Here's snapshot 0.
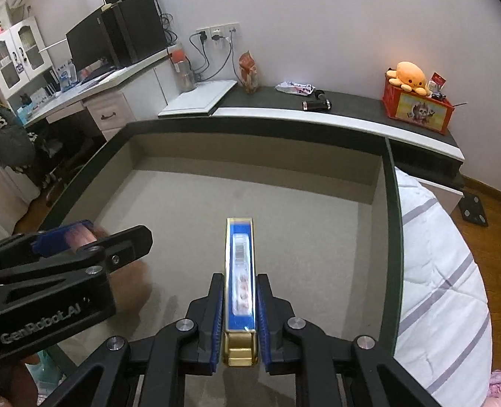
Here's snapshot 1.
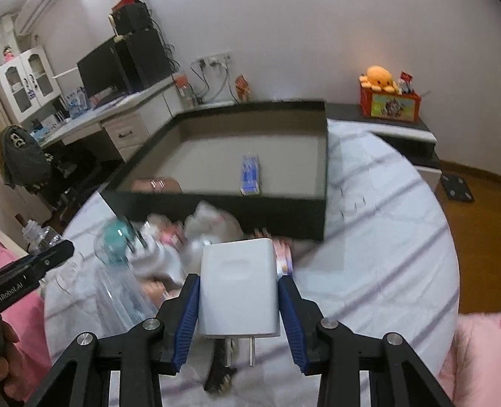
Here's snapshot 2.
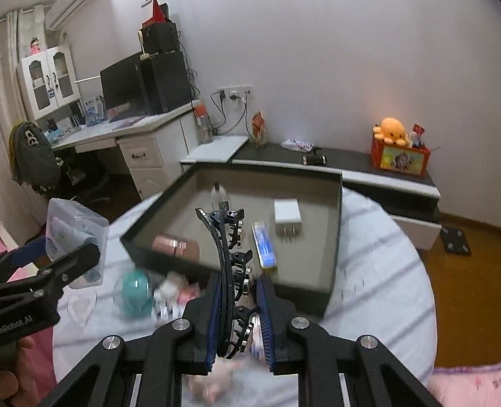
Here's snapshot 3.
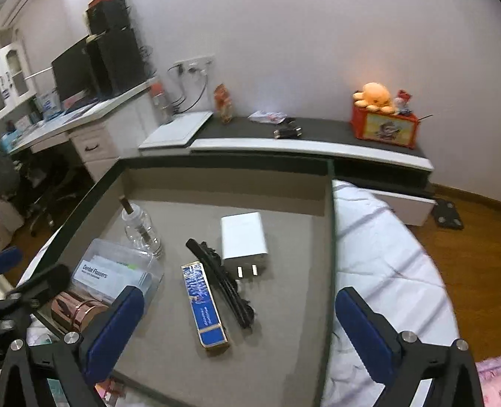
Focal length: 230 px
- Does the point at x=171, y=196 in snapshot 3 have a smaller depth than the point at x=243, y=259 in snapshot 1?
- No.
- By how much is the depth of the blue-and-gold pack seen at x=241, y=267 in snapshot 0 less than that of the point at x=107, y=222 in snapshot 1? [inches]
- 7.4 inches.
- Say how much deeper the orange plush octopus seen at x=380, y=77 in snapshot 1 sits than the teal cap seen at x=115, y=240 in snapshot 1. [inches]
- Around 25.9 inches.
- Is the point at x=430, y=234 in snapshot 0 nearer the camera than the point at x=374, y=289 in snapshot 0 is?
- No.
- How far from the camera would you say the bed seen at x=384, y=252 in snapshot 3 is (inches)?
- Around 7.8 inches.
